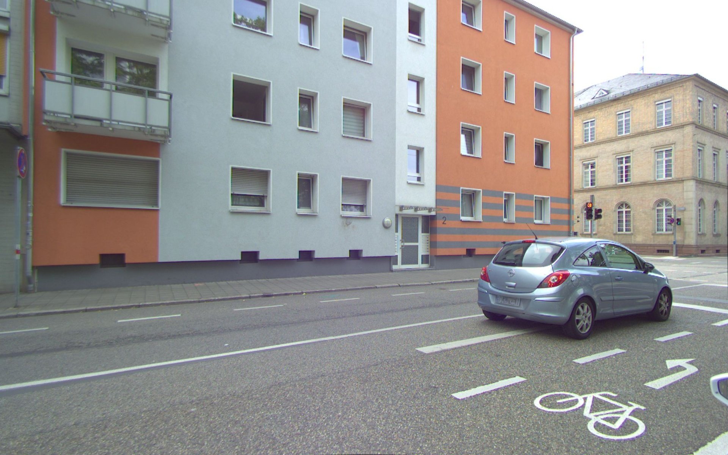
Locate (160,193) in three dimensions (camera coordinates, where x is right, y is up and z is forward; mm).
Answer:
(-5752, 987, 10407)

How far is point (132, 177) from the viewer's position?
33.9 feet

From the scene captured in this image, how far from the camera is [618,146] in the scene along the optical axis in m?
33.6

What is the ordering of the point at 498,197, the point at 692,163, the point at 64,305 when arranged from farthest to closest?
1. the point at 692,163
2. the point at 498,197
3. the point at 64,305

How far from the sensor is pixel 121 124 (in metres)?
9.01

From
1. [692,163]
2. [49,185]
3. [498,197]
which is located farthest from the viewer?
[692,163]

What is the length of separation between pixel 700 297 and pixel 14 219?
16.3 metres

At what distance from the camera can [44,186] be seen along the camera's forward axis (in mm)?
9138

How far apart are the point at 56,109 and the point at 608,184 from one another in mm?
39064

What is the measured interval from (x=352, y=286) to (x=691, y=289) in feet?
29.9

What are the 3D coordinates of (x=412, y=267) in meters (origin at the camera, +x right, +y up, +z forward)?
(1.85, -1.44, 15.03)

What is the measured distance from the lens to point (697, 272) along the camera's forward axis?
14.7m

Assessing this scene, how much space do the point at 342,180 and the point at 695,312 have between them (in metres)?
10.2

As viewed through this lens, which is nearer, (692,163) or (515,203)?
(515,203)

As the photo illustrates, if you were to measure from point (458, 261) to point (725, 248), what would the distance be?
106ft

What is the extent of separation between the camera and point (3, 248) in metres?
8.88

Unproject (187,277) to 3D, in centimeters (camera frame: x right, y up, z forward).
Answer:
(-522, -133, 1089)

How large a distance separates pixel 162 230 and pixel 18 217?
3.06m

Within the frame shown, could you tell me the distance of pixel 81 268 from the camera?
963 centimetres

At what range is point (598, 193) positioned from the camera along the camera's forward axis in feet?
115

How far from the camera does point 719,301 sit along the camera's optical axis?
8.09m

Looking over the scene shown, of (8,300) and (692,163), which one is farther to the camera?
(692,163)

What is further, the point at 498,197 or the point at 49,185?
the point at 498,197
